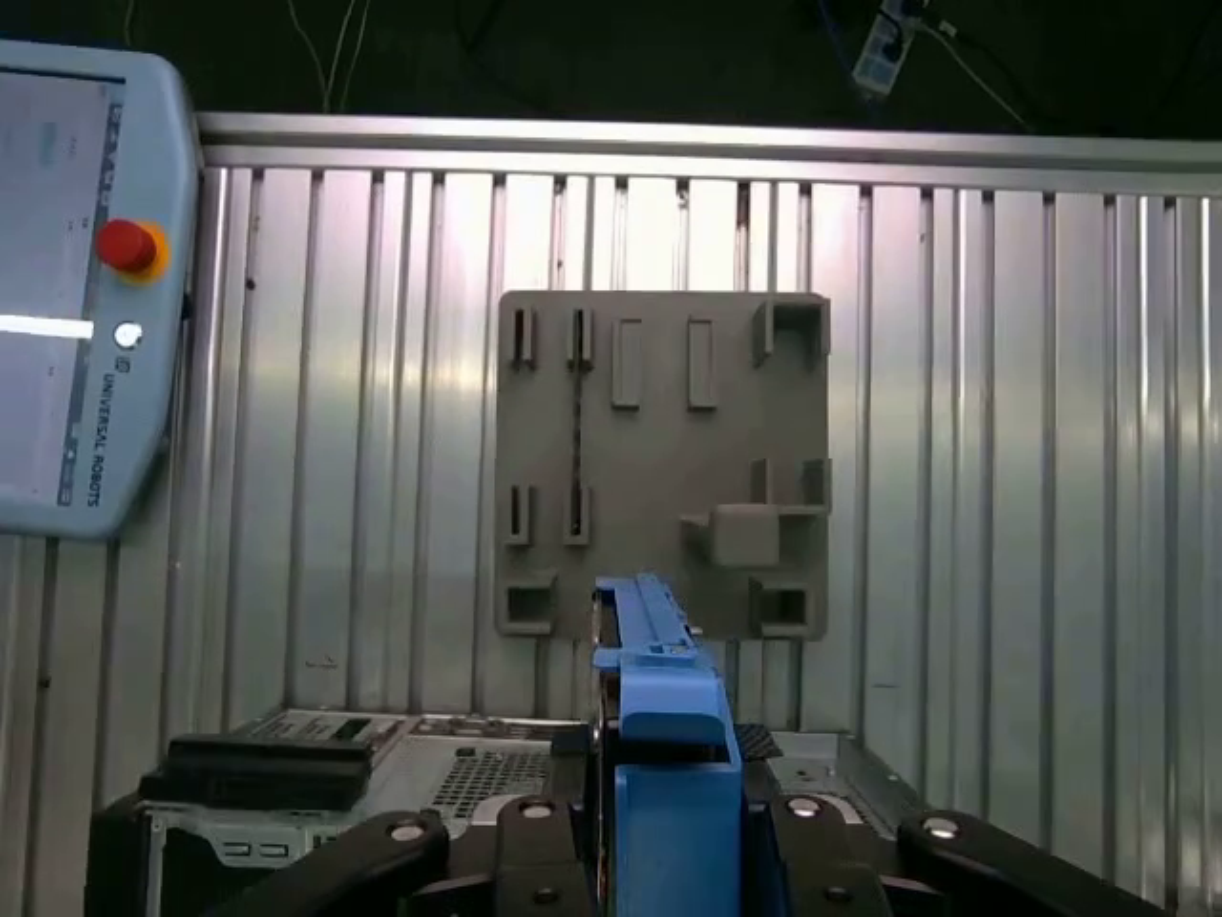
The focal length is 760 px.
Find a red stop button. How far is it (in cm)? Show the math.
Pixel: (125, 243)
Edge pixels: (126, 220), (126, 272)
Size in the image = 272 - 220 = 52 px
Real size ≈ 2.9 cm
Depth = focal length * real size / size in the image = 760 * 2.9 / 52 = 42.4 cm
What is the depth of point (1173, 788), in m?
0.467
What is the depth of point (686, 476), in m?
0.472
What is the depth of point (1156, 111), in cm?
133.1
